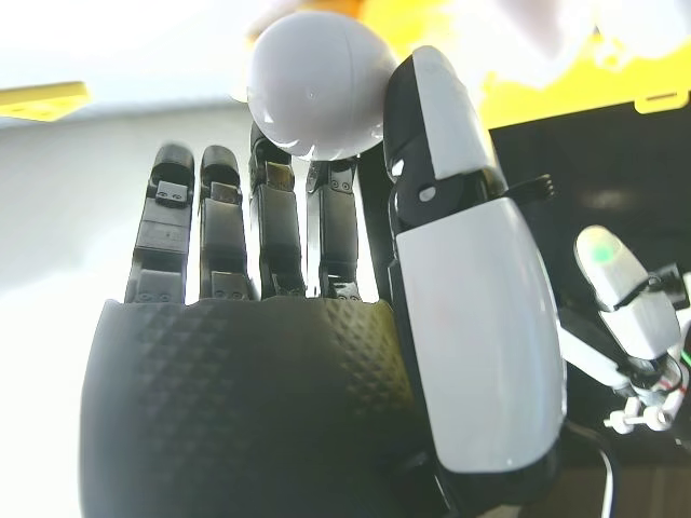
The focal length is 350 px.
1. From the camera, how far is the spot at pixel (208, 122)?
Roughly 35 centimetres from the viewpoint.
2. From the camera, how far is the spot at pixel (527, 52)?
Roughly 12 centimetres from the viewpoint.
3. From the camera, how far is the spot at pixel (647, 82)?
Roughly 19 centimetres from the viewpoint.
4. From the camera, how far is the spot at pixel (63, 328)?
Roughly 27 centimetres from the viewpoint.
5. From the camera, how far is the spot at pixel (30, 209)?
Roughly 26 centimetres from the viewpoint.
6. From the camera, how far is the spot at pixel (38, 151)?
Roughly 27 centimetres from the viewpoint.
